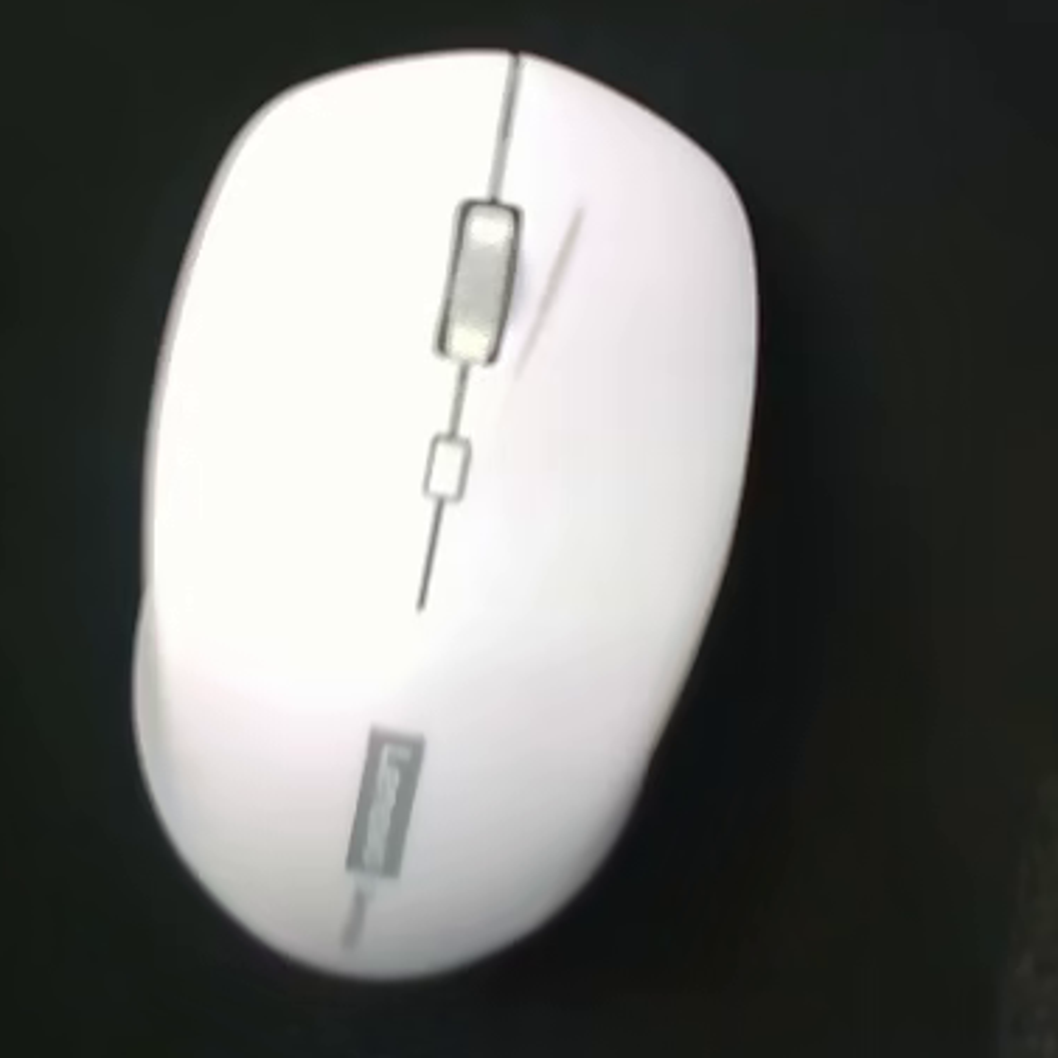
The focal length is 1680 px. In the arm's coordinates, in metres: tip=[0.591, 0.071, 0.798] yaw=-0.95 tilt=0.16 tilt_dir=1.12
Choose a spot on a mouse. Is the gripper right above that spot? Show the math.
Mouse: pixel (444, 514)
Going straight down, the gripper lands at: (363, 625)
Gap right in the image ≈ 0.007 m
Gap up in the image ≈ 0.010 m
Image right, in the arm's axes = (cos(yaw), sin(yaw)) = (cos(-0.95), sin(-0.95)) = (0.582, -0.813)
Image up, in the arm's axes = (-sin(yaw), cos(yaw)) = (0.813, 0.582)
Move = gap right × image right + gap up × image up = 0.007 × (0.582, -0.813) + 0.010 × (0.813, 0.582) = (0.012, 0.000) m
Target = tip + move = (0.591, 0.071) + (0.012, 0.000) = (0.603, 0.071) m
Distance to move = √(0.012² + 0.000²) = 0.012 m
Lined up (within 0.02 m)? 0.012 < 0.02, so yes
